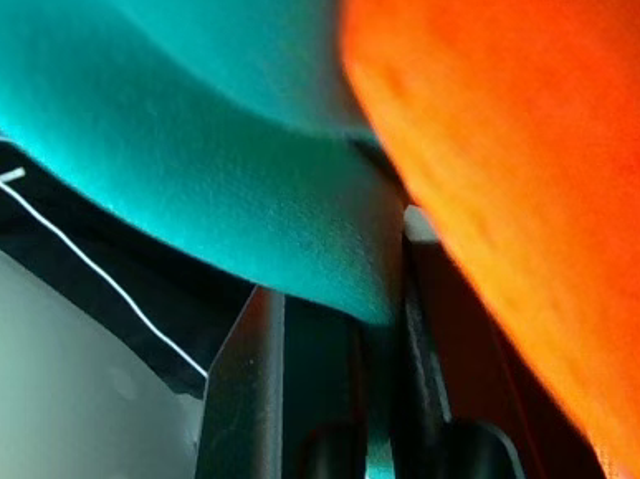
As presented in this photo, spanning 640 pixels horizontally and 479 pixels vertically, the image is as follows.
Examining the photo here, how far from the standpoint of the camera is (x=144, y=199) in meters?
0.062

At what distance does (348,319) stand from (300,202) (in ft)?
0.044

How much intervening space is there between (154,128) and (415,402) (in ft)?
0.121

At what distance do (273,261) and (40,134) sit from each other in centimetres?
2.5

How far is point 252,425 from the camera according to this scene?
0.198 feet

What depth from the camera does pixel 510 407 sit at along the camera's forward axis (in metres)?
0.062

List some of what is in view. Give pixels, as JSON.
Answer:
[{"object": "backpack", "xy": [285, 43]}]

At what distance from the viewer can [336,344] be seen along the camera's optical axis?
0.215 ft

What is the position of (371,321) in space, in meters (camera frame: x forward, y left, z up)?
(0.069, -0.005, -0.008)

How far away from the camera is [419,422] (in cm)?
6.6

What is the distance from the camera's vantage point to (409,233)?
2.76 inches

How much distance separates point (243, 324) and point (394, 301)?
0.016 metres

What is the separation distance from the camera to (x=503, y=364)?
6.4cm

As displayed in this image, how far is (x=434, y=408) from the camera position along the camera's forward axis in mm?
63

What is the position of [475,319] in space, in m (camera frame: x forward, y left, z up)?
(0.066, -0.015, -0.008)
